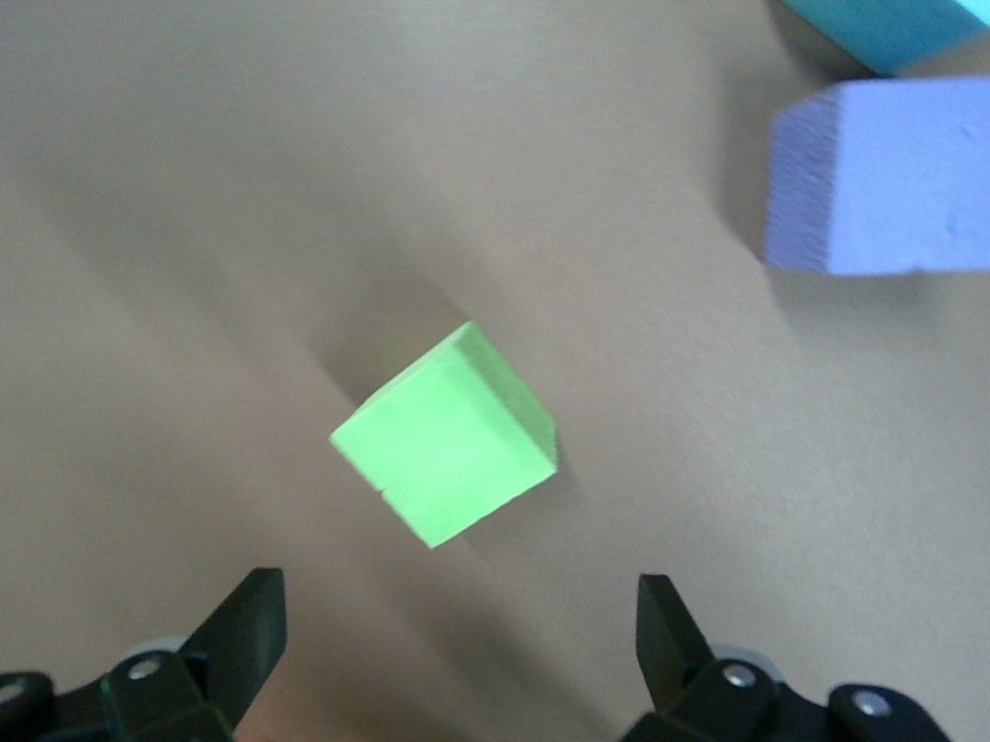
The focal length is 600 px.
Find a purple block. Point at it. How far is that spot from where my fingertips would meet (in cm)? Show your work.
Where the fingertips would meet: at (462, 604), depth: about 16.4 cm
Purple block: at (877, 161), depth: about 18.8 cm
Ahead = object depth - fingertip depth = 18.8 - 16.4 = 2.4 cm
Right of the fingertips: about 13.0 cm
Down from the fingertips: about -13.1 cm
Straight-line distance = sqrt(ahead^2 + right^2 + down^2) = sqrt(2.4^2 + 13.0^2 + (-13.1)^2) = 18.6 cm
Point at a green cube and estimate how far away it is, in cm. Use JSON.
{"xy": [455, 436], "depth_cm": 22.0}
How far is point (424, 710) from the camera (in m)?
0.32
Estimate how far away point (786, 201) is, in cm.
22.9
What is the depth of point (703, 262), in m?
0.26
